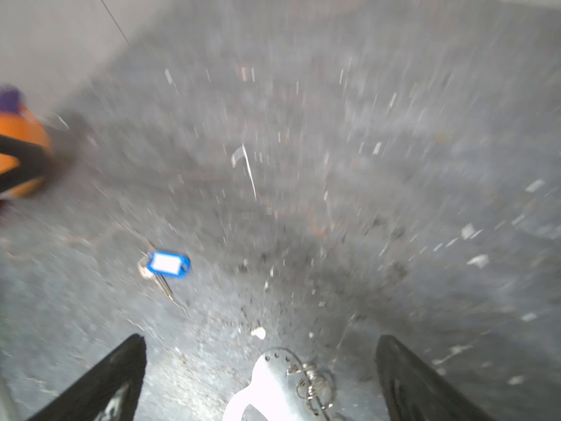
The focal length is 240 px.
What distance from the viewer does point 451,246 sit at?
223 mm

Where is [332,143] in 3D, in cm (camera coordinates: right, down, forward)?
(5.9, -7.3, 28.0)

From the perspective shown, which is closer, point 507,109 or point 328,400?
point 328,400

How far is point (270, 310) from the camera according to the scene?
21.7 centimetres

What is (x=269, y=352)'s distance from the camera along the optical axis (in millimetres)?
204

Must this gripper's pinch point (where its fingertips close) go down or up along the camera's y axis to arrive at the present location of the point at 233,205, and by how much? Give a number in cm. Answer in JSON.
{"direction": "up", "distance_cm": 5.6}

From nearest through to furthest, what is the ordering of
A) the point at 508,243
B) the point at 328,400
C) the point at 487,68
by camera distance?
the point at 328,400 < the point at 508,243 < the point at 487,68

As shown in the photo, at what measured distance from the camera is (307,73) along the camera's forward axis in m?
0.331

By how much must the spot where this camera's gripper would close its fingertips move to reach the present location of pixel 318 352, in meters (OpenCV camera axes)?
(0.039, 0.061, 0.107)

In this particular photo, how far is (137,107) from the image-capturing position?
349mm

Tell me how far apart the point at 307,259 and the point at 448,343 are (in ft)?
0.405

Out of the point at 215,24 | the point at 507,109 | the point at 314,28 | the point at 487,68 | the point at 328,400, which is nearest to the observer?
the point at 328,400

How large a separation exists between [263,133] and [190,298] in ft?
0.652

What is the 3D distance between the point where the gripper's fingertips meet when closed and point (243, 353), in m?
0.133

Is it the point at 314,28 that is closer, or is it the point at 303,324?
the point at 303,324

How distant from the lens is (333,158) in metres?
0.272

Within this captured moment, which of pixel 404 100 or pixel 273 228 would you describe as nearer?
pixel 273 228

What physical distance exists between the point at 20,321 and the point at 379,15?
588mm

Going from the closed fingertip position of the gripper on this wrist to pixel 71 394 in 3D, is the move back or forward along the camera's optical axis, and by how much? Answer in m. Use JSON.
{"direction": "back", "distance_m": 0.033}

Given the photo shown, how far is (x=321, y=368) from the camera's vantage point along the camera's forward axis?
19.6 centimetres

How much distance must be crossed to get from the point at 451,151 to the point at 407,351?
0.804 ft

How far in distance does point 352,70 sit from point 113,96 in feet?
1.222

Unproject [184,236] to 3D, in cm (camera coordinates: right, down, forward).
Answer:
(-10.8, 2.7, 25.6)

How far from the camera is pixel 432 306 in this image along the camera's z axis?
0.677 feet

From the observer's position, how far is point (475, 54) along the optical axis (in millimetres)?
306

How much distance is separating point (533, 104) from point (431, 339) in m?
0.257

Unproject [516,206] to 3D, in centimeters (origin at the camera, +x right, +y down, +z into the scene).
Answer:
(21.2, -0.4, 23.1)
